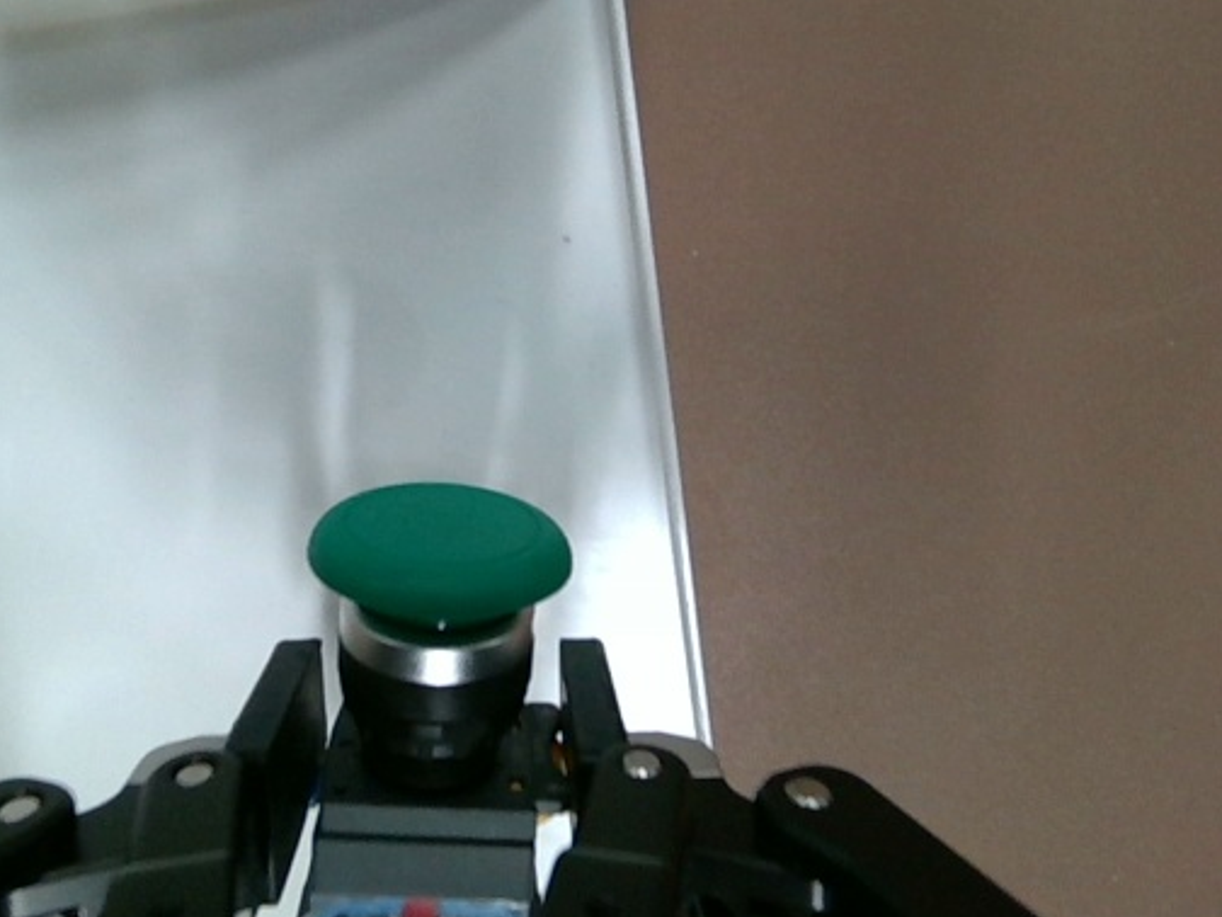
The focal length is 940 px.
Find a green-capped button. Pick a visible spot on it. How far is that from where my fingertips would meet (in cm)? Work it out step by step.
Where the fingertips would meet: at (438, 687), depth ≈ 16.4 cm
Green-capped button: at (423, 554), depth ≈ 12.9 cm
Ahead = object depth - fingertip depth = 12.9 - 16.4 = -3.5 cm
Right of the fingertips ≈ 0.0 cm
Down from the fingertips ≈ -3.1 cm
Straight-line distance = sqrt(ahead^2 + right^2 + down^2) = sqrt((-3.5)^2 + 0.0^2 + (-3.1)^2) = 4.7 cm
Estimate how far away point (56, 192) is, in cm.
20.0
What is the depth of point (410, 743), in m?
0.129
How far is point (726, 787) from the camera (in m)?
0.119
